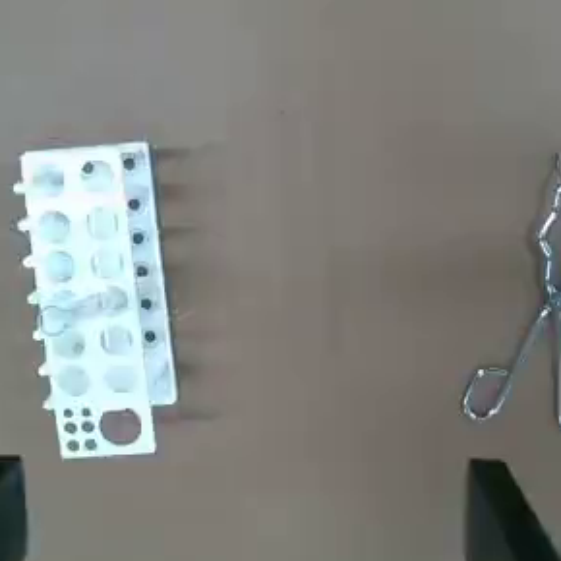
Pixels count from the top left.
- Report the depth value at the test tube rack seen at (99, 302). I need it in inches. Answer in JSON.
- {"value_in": 20.8}
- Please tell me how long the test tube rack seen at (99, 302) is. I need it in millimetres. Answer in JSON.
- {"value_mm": 224}
